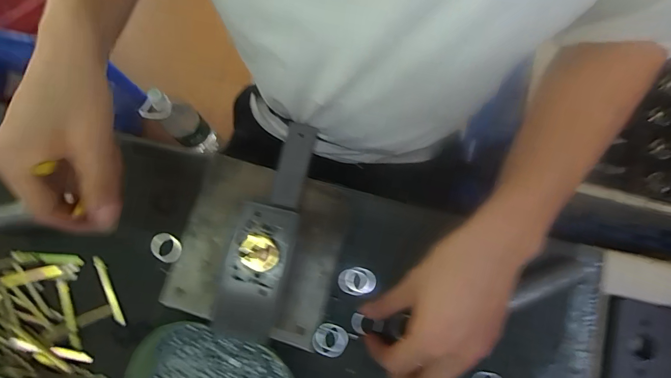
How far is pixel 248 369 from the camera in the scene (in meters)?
0.33

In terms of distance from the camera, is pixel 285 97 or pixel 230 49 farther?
pixel 230 49

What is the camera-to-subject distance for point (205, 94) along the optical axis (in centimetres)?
106.0

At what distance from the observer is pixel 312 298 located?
331 mm

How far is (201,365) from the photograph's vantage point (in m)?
0.33

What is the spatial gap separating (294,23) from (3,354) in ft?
1.35

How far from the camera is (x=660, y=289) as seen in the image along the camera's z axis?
1.114 feet

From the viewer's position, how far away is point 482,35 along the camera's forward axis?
272mm

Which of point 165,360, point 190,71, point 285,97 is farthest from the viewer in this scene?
point 190,71

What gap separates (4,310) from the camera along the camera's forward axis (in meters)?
0.34

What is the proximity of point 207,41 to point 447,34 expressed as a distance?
0.93 m

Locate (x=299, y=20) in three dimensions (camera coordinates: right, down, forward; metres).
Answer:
(-0.030, -0.140, 0.298)

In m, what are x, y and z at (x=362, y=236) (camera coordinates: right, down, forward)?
(0.027, 0.047, 0.356)

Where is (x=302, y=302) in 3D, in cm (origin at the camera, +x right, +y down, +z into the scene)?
(-3.1, 10.5, 33.1)

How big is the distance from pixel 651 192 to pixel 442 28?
43.9 centimetres

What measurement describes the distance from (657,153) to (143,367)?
0.68 metres

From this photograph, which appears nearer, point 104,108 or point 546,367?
point 104,108

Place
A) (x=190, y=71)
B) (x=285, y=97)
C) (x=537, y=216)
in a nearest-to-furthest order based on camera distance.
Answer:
(x=537, y=216), (x=285, y=97), (x=190, y=71)

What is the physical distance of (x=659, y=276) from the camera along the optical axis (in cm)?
34.4

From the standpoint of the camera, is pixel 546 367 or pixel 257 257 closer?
pixel 257 257

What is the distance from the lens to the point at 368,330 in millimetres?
341

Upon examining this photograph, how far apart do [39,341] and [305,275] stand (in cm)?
25.9

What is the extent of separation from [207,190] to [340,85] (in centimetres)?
16.6
